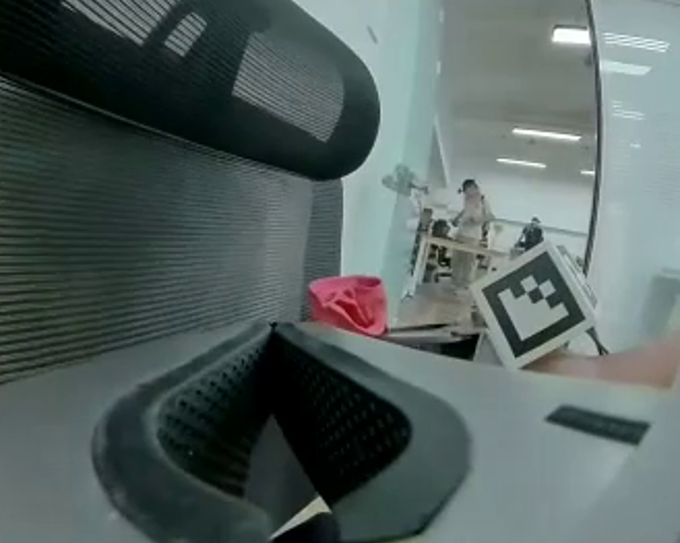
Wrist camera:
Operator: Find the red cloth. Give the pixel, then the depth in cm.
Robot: [348, 300], 28.3 cm
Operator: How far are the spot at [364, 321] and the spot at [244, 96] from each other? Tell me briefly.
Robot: ~21.3 cm
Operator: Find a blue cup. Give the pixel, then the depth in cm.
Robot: The camera can't see the blue cup from here.
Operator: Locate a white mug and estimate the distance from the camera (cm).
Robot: I don't see the white mug anywhere in the frame.
